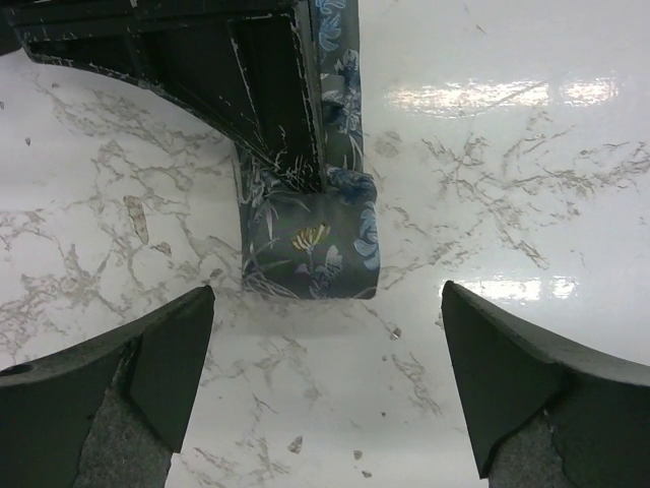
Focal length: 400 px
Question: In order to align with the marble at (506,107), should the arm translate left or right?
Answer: right

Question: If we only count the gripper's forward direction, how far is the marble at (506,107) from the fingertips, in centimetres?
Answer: 9.0 centimetres

